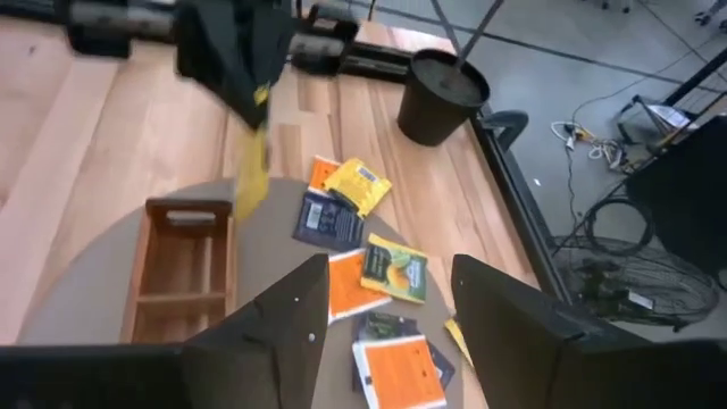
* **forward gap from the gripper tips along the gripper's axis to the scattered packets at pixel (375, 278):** 24.2 centimetres
